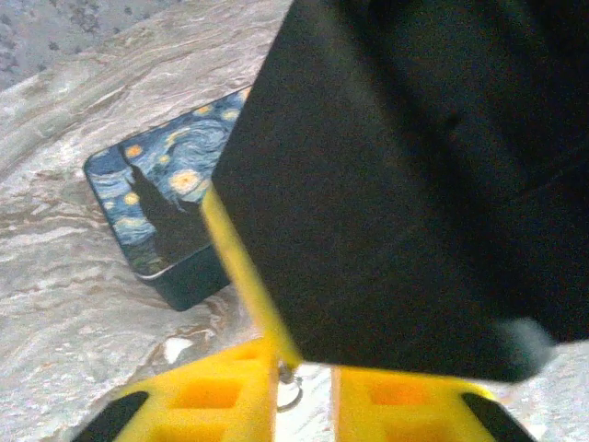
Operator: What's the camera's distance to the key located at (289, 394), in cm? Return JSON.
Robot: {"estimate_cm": 26.2}
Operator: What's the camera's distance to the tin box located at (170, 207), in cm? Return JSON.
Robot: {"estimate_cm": 25.9}
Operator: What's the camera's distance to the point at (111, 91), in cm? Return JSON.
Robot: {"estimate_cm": 44.5}
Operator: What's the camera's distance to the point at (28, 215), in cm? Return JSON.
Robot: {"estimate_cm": 34.6}
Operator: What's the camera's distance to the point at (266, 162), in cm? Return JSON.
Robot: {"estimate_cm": 5.6}
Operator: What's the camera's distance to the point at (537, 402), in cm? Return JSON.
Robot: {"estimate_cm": 25.7}
